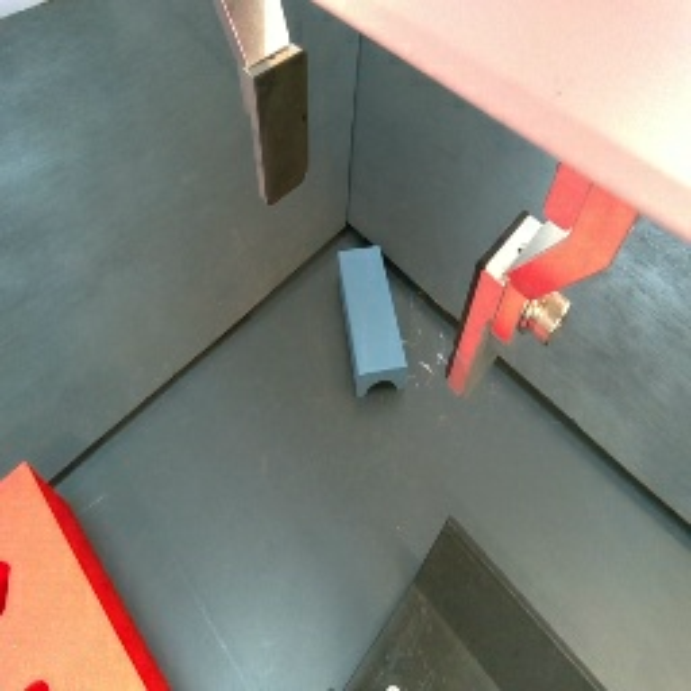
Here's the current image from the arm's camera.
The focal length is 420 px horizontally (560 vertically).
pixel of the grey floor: (244, 460)
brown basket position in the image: Not found
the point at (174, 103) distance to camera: 13 in
